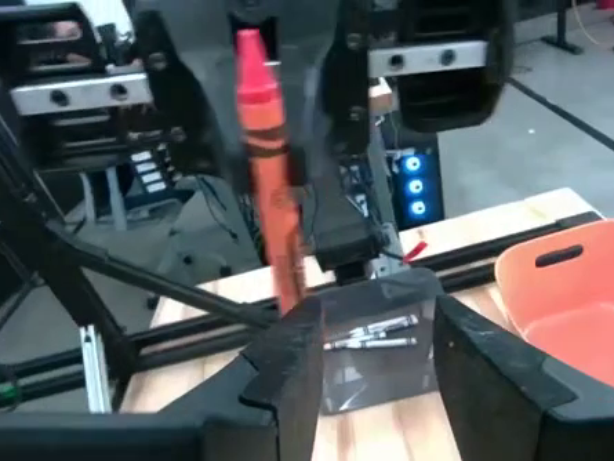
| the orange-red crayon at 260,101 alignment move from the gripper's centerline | 2.9 centimeters left; 5.1 centimeters up |
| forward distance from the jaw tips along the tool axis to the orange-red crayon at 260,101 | 0.8 centimeters |
